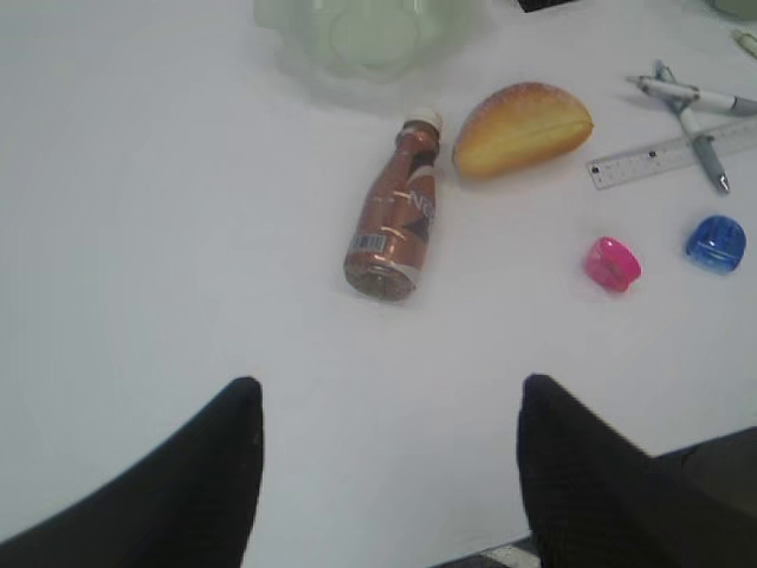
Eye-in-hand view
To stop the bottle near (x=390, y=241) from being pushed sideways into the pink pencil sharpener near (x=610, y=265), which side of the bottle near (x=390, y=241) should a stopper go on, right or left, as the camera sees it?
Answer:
right
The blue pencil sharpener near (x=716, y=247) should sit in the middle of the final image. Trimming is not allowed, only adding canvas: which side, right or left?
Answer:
right
